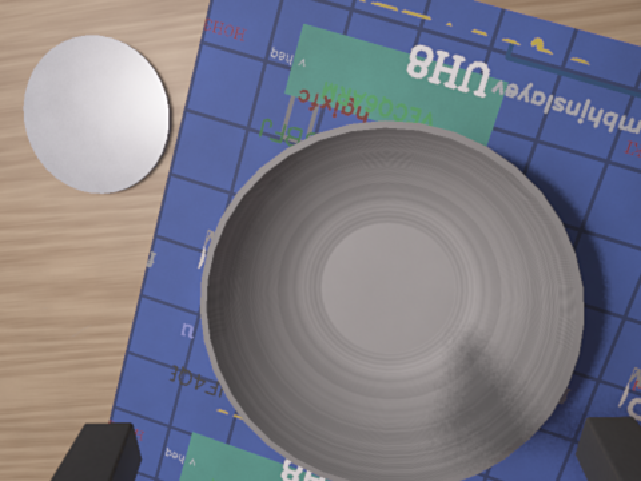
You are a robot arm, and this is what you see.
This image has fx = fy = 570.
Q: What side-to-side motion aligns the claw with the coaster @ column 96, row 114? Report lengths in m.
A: Looks like 0.133 meters to the left.
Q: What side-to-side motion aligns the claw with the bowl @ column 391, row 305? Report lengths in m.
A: Looks like 0.029 meters to the right.
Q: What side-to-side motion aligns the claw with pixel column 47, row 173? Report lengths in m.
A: Looks like 0.167 meters to the left.
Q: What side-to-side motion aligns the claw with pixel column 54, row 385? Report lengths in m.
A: Looks like 0.173 meters to the left.
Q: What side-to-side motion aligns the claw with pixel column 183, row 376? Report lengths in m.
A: Looks like 0.091 meters to the left.
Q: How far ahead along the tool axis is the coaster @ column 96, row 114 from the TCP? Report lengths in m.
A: 0.226 meters.
